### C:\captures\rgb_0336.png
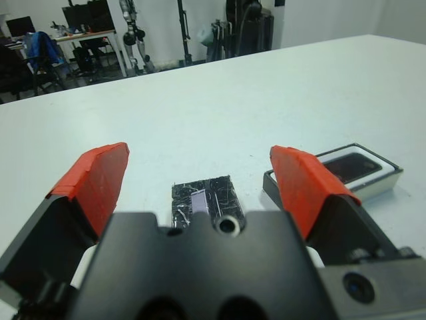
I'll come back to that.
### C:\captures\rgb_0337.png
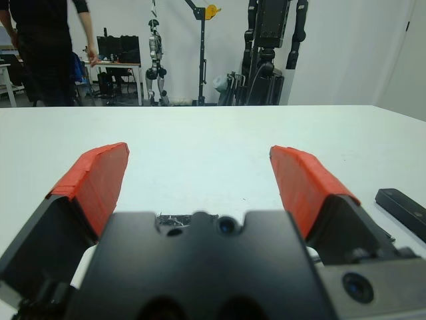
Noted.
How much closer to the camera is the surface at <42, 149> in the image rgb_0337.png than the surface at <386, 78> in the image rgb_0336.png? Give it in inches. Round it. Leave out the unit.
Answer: 2
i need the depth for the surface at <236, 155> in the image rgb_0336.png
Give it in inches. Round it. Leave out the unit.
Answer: 10
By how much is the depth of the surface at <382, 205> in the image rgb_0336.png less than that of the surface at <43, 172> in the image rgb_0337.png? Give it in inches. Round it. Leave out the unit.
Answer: 4
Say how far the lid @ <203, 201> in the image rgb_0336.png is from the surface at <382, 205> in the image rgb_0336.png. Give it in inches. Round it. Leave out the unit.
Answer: 6
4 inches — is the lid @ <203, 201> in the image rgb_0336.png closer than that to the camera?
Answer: No.
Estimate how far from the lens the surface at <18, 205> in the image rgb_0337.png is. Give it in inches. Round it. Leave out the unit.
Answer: 8
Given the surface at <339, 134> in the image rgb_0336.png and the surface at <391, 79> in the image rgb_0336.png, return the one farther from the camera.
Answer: surface at <391, 79> in the image rgb_0336.png
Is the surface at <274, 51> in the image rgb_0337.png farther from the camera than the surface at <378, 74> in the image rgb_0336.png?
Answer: Yes.
